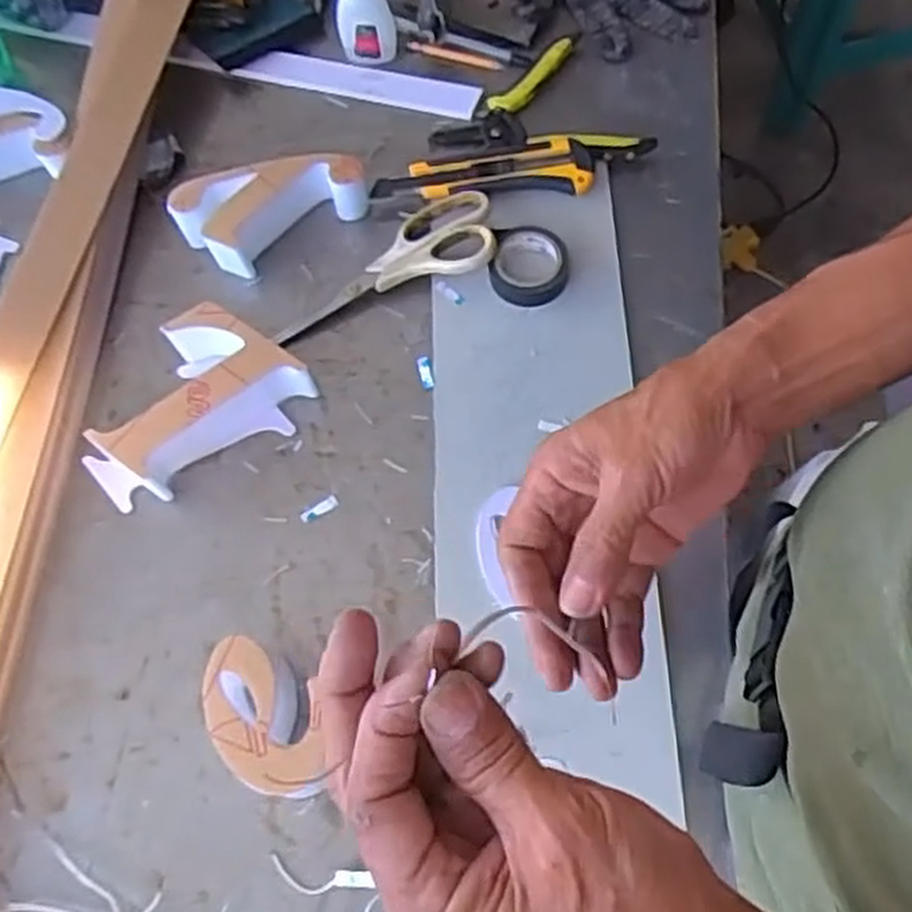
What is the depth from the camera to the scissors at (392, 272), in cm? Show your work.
Opposite edges: (273, 336), (493, 248)
Actual size across the view ≈ 17.5 cm
Apparent size = √((493 - 273)² + (336 - 248)²) = 237 px
Focal length ≈ 890 px
Distance = focal length · actual size / apparent size = 890 · 17.5 / 237 = 65.7 cm
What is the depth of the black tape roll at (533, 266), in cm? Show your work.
Opposite edges: (528, 225), (528, 308)
Actual size across the view ≈ 6.0 cm
Apparent size = 308 - 225 = 83 px
Distance = focal length · actual size / apparent size = 890 · 6.0 / 83 = 64.3 cm
